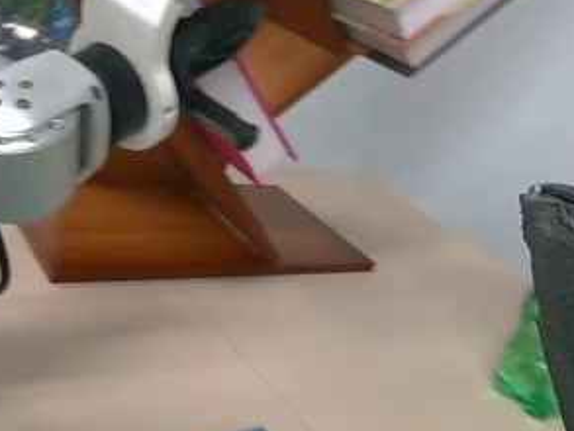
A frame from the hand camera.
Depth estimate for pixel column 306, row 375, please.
~52.6 centimetres
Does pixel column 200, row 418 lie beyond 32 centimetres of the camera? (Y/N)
Y
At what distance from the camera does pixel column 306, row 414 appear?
~48.8 centimetres
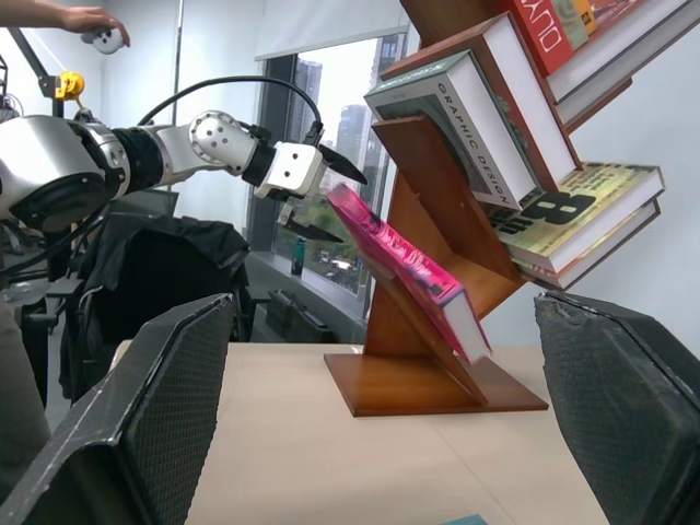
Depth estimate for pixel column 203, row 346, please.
~8.2 centimetres
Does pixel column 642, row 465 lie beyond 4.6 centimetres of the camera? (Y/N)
Y
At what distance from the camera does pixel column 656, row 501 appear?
~6.2 centimetres
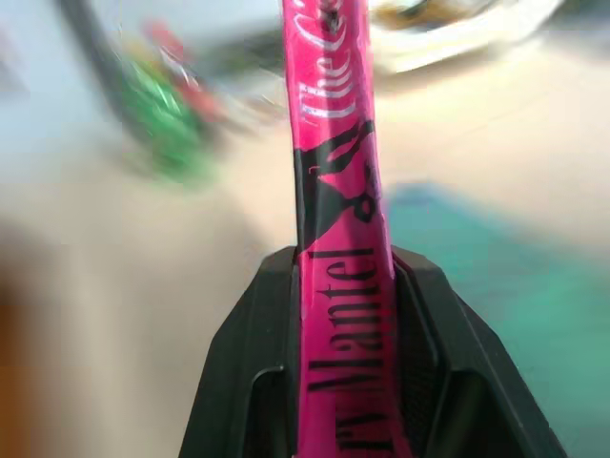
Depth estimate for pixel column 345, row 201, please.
~8.5 centimetres
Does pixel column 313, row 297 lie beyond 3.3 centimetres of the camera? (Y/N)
Y
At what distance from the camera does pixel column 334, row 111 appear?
~9.0 centimetres
